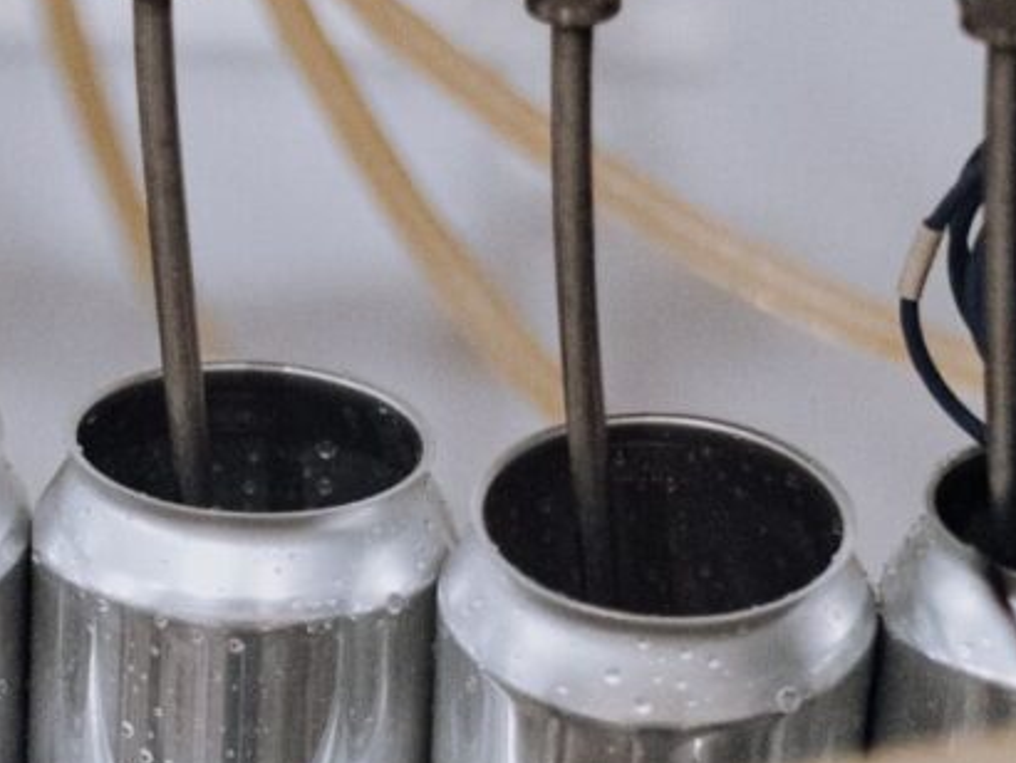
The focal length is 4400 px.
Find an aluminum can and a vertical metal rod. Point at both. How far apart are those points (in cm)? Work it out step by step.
Aluminum can: pixel (229, 684), depth ≈ 68.1 cm
Vertical metal rod: pixel (578, 305), depth ≈ 66.9 cm
Offset in the image plane ≈ 7.9 cm
Depth offset = 68.1 - 66.9 = 1.2 cm
Distance = √(offset in the image plane² + depth offset²) = √(7.9² + 1.2²) = 8.0 cm
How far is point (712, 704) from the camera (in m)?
0.661
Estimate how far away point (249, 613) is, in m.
0.675
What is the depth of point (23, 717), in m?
0.718
